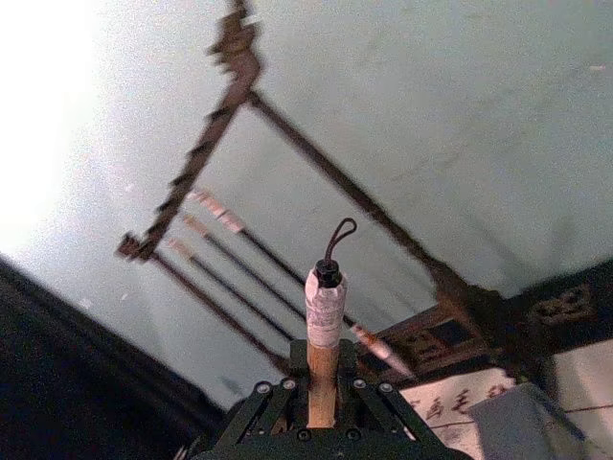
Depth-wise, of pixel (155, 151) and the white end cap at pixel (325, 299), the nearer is the white end cap at pixel (325, 299).
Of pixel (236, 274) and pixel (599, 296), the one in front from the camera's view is pixel (599, 296).
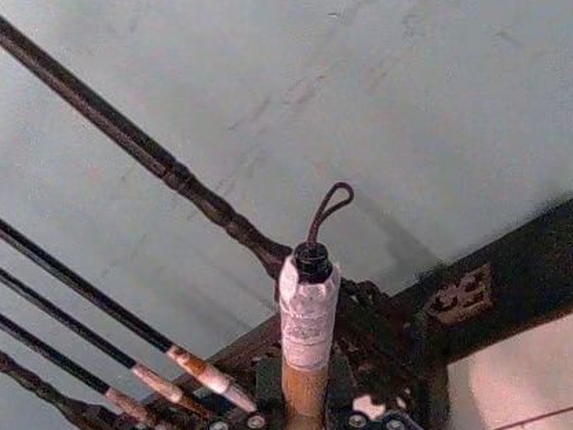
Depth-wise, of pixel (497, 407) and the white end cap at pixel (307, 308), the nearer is the white end cap at pixel (307, 308).
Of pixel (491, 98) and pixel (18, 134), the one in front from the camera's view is pixel (491, 98).
